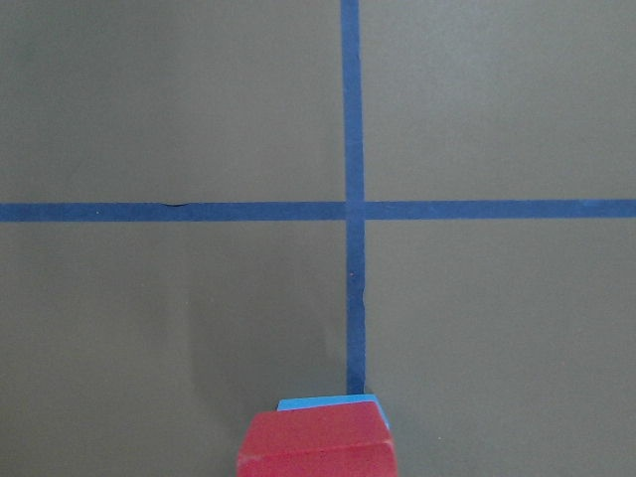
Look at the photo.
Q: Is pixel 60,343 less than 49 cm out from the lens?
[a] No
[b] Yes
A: [b] Yes
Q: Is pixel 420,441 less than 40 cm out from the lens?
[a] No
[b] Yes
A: [b] Yes
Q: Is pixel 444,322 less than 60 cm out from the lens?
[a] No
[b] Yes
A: [b] Yes
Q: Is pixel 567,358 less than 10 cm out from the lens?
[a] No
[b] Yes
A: [a] No
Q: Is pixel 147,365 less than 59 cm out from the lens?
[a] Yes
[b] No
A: [a] Yes
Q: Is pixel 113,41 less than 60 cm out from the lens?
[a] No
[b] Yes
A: [b] Yes
